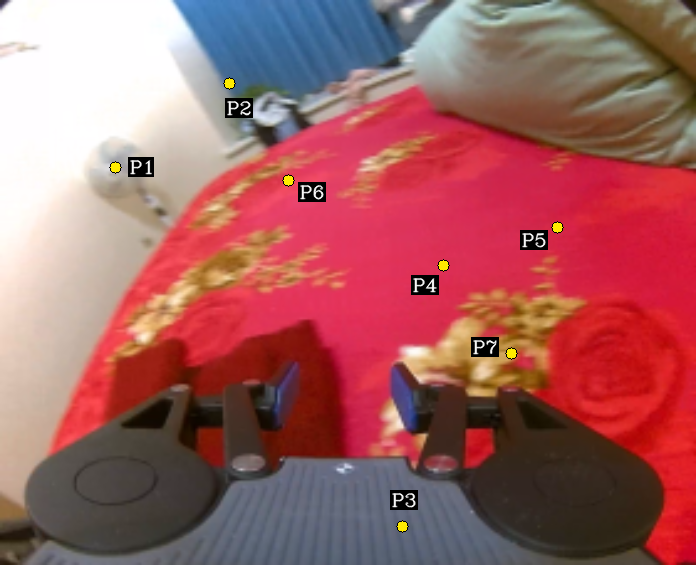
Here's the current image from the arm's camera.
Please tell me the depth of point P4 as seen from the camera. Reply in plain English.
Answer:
38.3 centimetres from the camera.
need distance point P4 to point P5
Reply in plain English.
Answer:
~16.3 centimetres
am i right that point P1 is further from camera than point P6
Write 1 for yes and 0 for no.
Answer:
1
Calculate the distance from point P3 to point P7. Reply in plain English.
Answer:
Best guess: 26.1 centimetres.
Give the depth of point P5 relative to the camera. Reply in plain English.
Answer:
Depth: 34.3 centimetres.
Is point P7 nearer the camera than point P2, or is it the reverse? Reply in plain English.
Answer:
It looks like point P7 is nearer.
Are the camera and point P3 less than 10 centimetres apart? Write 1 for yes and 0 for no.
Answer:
1
